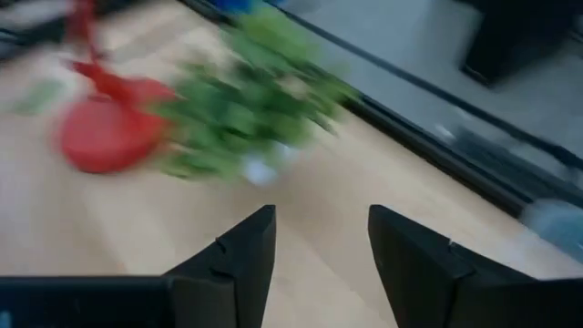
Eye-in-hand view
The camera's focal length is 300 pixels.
Q1. Please estimate how far the plant lies ahead of the gripper tips along its pointing axis. Roughly is fine.
A1. 11cm

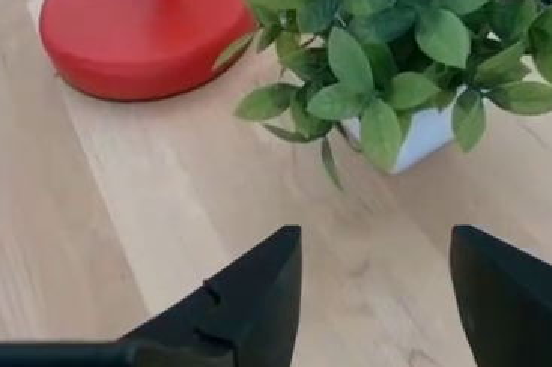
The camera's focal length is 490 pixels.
Q2. Please estimate how far the plant lies ahead of the gripper tips along its pointing axis. Roughly is fine.
A2. 8cm

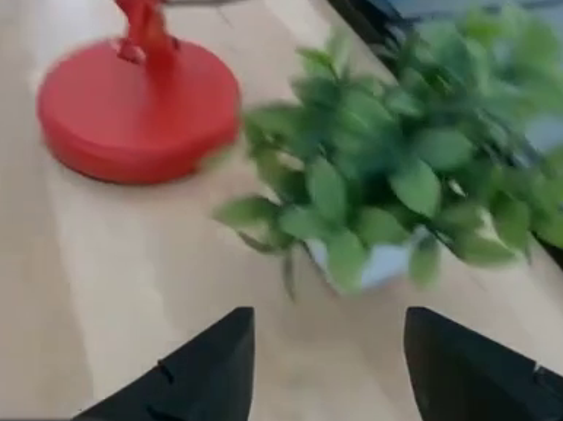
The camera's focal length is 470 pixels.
Q3. Please estimate how far the plant lies ahead of the gripper tips along its pointing axis. Roughly is fine.
A3. 8cm

